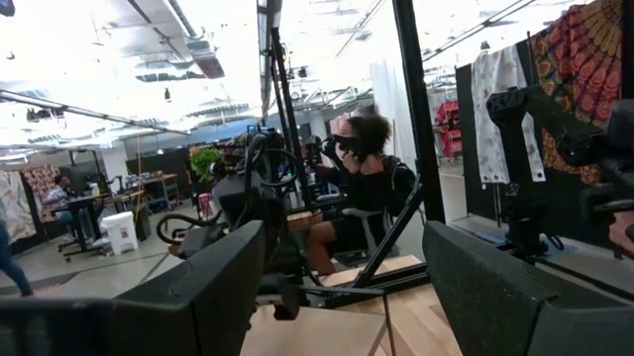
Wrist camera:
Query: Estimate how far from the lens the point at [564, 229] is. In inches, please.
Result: Maybe 110.4 in.
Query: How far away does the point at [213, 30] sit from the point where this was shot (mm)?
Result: About 4251 mm from the camera.
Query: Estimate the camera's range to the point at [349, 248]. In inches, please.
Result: Estimated at 87.0 in.
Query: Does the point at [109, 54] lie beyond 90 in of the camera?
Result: yep
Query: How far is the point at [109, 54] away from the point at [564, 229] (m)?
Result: About 5.797 m.
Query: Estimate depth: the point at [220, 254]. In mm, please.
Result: Maybe 77 mm.
